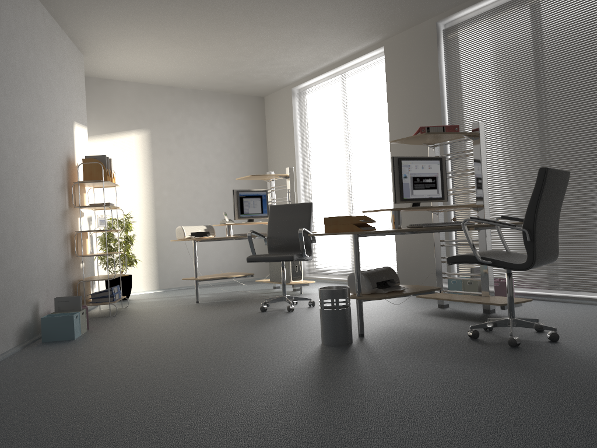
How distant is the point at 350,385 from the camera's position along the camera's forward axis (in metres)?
2.50

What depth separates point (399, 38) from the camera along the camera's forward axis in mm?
6046

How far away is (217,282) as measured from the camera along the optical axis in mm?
7931

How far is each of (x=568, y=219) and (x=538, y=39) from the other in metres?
1.66

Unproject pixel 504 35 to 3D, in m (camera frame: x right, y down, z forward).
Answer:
(1.99, -1.82, 5.01)

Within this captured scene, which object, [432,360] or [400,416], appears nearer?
[400,416]

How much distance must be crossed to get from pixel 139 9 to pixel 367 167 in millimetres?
3343

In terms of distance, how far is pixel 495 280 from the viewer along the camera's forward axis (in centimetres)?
487

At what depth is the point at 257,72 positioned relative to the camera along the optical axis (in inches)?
283

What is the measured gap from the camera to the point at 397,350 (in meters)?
3.14

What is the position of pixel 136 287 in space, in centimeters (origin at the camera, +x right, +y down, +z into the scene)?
(-226, 89, 723)

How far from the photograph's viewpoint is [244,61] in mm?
6720

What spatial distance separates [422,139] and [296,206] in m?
1.61

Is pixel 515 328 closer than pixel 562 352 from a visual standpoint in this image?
No

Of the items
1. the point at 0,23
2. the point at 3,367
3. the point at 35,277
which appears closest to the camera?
the point at 3,367

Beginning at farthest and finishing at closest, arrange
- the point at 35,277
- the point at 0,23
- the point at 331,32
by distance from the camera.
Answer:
1. the point at 331,32
2. the point at 35,277
3. the point at 0,23

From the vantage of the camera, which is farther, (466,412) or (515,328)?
(515,328)

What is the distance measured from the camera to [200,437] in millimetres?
1969

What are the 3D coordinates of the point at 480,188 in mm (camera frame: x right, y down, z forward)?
(1488, -293, 4224)

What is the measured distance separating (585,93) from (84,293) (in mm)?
5006

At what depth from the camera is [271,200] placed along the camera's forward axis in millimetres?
6898

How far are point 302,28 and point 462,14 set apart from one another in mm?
1699

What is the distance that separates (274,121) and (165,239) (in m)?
2.57
